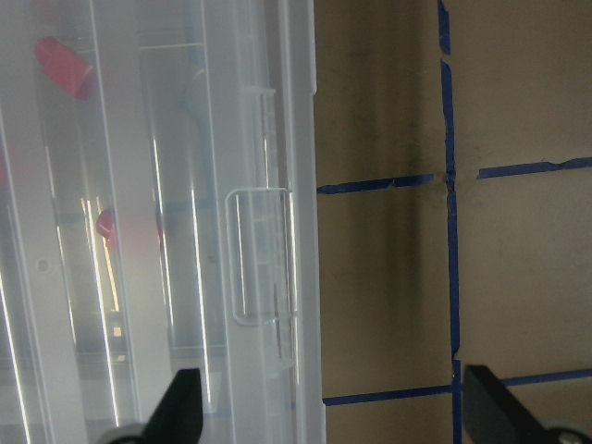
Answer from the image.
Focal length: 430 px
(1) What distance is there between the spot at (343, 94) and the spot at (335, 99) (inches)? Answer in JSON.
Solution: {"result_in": 0.4}
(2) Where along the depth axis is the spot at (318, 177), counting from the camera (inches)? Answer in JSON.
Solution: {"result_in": 17.2}
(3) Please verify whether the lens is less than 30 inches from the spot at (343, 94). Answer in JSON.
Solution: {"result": true}
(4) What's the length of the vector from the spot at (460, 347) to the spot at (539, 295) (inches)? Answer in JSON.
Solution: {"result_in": 4.0}
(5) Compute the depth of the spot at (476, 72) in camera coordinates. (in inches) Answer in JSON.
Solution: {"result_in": 16.5}
